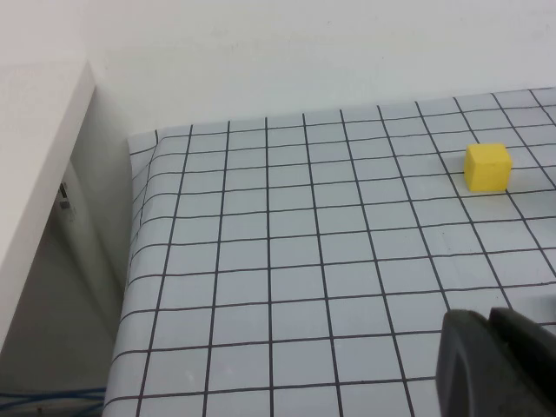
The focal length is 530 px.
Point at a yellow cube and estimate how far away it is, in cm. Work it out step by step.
Position in the image: (487, 165)
Opposite edges: (488, 143), (488, 191)
Size in pixels = 191 - 143 = 48 px
Real size ≈ 5.3 cm
Depth = focal length · real size / size in pixels = 530 · 5.3 / 48 = 58.5 cm
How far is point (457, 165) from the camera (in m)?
0.627
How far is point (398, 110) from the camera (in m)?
0.738
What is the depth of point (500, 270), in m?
0.495
